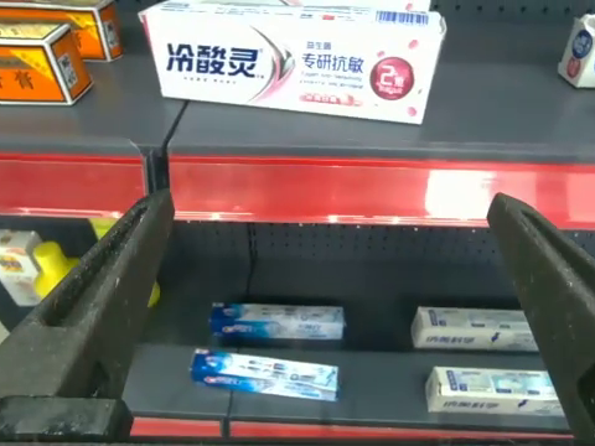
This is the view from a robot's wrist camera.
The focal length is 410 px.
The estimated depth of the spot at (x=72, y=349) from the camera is 3 inches.
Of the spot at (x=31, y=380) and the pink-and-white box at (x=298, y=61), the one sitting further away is the pink-and-white box at (x=298, y=61).
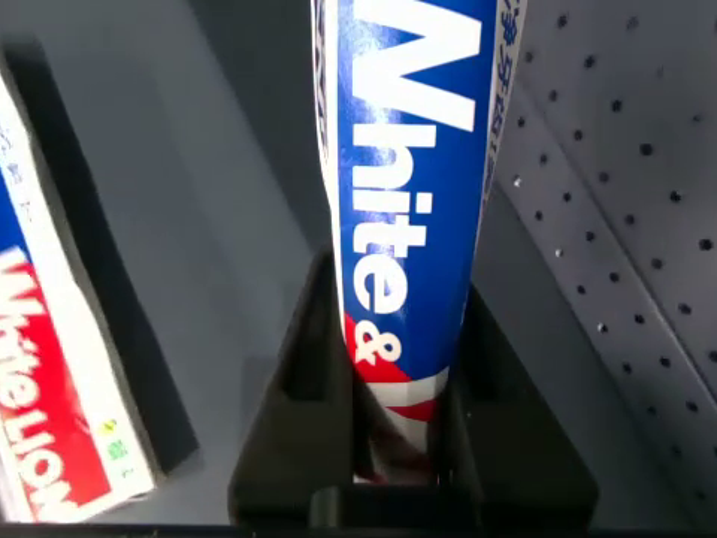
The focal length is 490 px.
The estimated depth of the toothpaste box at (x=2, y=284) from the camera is 6 inches.
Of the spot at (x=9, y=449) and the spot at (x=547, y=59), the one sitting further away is the spot at (x=547, y=59).
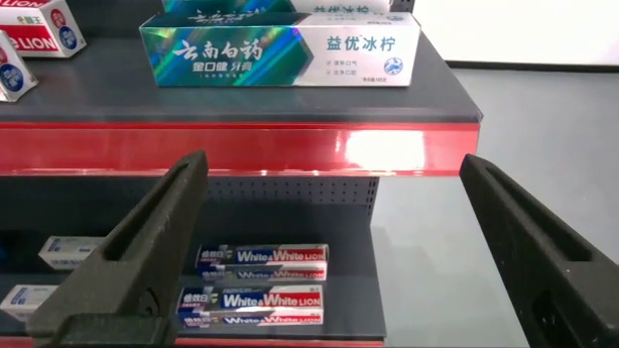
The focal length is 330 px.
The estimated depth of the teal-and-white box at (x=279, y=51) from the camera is 10 inches.
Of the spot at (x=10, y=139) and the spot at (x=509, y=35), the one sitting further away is the spot at (x=509, y=35).
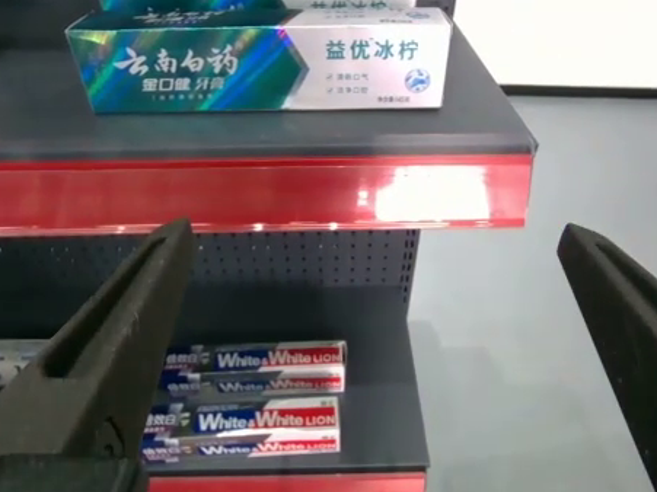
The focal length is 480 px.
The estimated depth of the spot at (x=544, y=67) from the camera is 103 inches.
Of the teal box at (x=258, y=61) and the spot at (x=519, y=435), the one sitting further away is the spot at (x=519, y=435).
